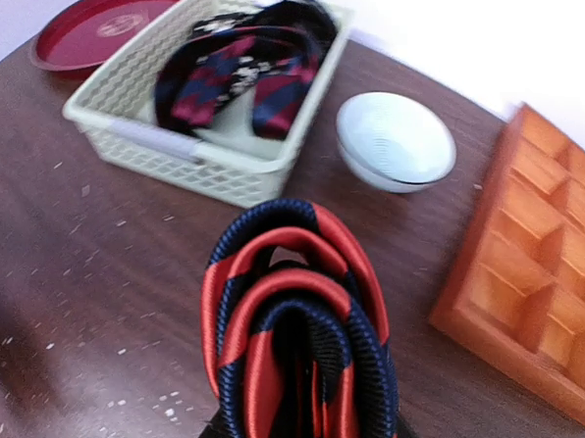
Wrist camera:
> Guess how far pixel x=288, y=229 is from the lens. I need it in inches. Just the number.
2.9
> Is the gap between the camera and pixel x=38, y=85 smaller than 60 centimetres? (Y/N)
Y
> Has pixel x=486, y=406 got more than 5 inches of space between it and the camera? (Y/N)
Y
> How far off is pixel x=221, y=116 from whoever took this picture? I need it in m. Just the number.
0.344
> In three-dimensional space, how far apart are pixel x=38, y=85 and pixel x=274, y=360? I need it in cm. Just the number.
53.1
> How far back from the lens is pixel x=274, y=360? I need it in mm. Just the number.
64
